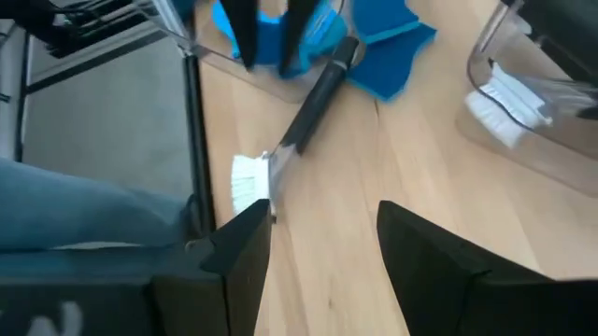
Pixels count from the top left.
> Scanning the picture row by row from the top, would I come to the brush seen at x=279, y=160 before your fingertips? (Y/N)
Y.
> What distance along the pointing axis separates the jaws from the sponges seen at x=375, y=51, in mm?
305 mm along the approach axis.
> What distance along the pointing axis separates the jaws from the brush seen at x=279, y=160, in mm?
252 mm along the approach axis.
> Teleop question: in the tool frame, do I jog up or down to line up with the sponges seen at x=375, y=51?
To aim directly at the sponges seen at x=375, y=51, the end effector must shift, in its own frame, up.
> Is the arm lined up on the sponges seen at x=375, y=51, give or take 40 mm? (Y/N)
N.
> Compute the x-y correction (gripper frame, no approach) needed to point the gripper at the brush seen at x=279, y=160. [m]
The sideways and vertical offset from the gripper's axis to the brush seen at x=279, y=160 is 0.034 m left and 0.065 m down.
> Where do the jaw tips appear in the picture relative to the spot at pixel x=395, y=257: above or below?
In the picture, the jaw tips are above the spot at pixel x=395, y=257.
